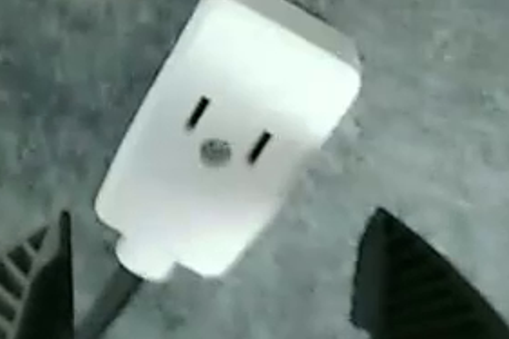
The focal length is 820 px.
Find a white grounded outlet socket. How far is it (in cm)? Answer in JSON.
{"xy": [256, 86], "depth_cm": 13.9}
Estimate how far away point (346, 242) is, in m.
0.164
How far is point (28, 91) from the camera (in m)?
0.165
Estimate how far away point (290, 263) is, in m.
0.167
